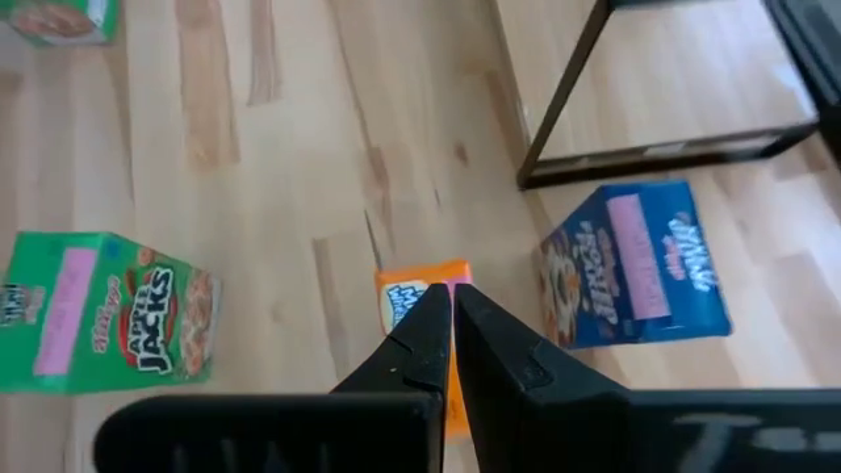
Input: Is the blue box at <631, 268> more than 20 cm in width? Return a boolean.
Output: False
Input: The orange box at <397, 297> to the blue box at <631, 268>, how far (centimeters)?
Output: Just about 10.1 cm.
Input: Quick one: depth of the orange box at <397, 297> (centimeters)?
Output: Around 18.5 cm.
